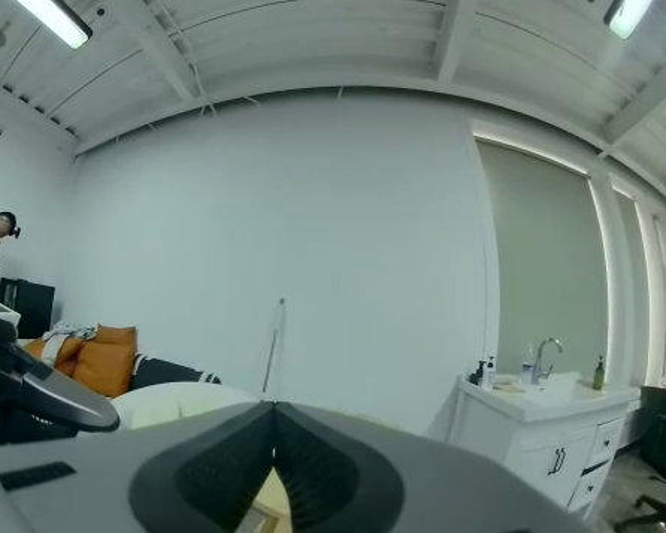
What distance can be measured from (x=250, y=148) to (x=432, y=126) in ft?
4.079

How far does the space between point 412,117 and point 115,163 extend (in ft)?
8.585

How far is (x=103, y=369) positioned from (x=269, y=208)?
148.8 cm

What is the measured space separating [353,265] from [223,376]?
969 mm

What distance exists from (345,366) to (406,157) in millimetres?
1275

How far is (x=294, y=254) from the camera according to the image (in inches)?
48.87

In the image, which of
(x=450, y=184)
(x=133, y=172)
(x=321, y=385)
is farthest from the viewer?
(x=133, y=172)

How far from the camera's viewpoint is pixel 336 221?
128.1cm

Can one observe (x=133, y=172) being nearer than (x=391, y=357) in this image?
No

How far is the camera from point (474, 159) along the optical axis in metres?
1.379

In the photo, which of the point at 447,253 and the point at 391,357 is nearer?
the point at 391,357

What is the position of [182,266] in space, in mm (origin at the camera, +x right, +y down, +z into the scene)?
(-947, -21, 1239)

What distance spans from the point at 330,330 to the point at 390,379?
402 millimetres

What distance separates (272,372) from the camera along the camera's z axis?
109.2cm

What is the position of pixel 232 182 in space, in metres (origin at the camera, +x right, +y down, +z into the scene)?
(-0.640, -0.571, 1.366)

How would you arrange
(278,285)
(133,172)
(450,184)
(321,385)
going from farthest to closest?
1. (133,172)
2. (450,184)
3. (278,285)
4. (321,385)

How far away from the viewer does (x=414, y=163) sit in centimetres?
136.6

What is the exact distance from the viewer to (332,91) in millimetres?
1534

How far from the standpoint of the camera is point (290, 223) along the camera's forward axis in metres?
1.286

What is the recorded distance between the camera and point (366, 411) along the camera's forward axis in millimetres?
1044

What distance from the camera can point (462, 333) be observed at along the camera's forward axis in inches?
44.65

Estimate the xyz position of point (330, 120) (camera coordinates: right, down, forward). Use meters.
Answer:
(0.020, -1.005, 1.461)

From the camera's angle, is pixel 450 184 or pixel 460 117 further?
pixel 460 117
